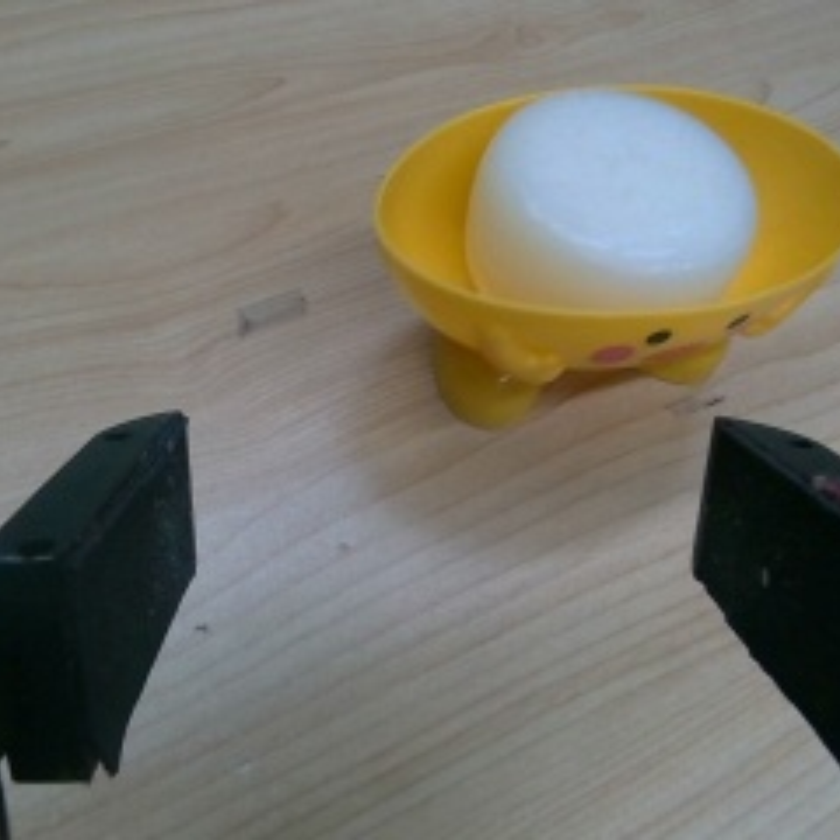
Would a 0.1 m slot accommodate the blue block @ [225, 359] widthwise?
I can't tell, because I don't see any blue block.

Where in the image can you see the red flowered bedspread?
This image doesn't seem to have a red flowered bedspread in it.

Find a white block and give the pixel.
[610, 197]

